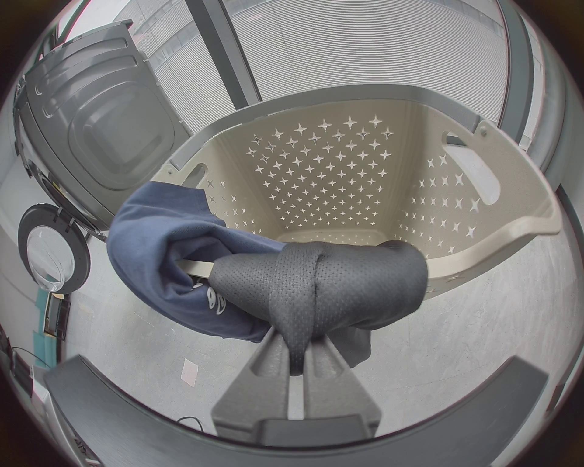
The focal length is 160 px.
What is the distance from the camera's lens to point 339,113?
0.202 metres

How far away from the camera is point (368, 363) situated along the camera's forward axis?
25.5 cm

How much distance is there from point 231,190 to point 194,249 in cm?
23.1

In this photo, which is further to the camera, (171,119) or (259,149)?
(171,119)

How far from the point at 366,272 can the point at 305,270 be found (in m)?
0.030

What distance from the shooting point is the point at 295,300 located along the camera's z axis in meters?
0.068

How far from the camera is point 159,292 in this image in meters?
0.068

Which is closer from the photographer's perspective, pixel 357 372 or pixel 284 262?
pixel 284 262

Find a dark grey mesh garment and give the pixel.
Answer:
(341, 279)

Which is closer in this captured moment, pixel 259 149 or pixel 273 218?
pixel 259 149

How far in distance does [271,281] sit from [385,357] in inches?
14.42

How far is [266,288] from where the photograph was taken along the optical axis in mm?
76

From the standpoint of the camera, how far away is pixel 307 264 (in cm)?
7.6

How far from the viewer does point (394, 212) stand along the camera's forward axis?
0.316m

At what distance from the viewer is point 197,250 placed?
0.348ft

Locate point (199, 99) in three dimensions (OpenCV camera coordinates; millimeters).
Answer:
(-506, -733, 621)

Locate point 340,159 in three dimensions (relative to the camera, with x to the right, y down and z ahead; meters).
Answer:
(0.088, -0.135, 0.268)
